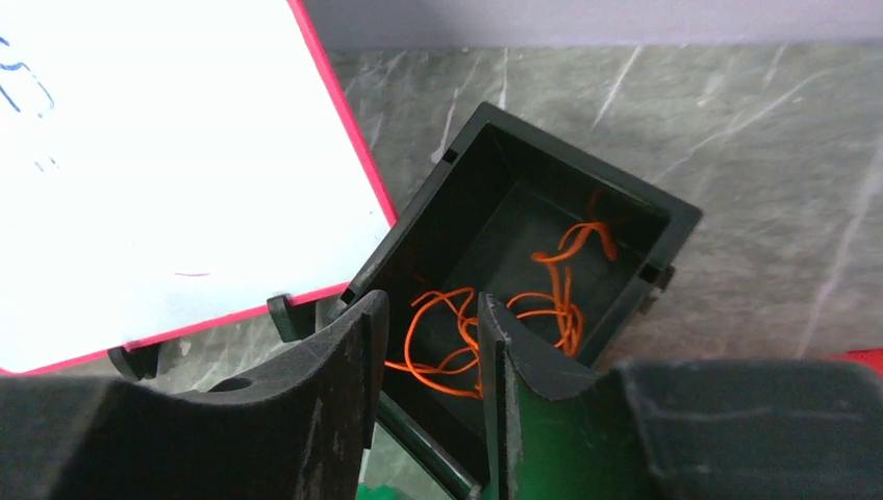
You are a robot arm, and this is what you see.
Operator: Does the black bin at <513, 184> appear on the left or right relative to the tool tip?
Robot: right
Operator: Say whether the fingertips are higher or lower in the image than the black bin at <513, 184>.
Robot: lower
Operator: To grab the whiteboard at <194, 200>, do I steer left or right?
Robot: left
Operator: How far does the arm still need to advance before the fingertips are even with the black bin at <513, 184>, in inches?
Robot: approximately 5.5 inches
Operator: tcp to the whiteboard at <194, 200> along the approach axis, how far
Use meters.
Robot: approximately 0.116 meters
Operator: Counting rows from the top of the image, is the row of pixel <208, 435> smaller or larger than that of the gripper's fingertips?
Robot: larger
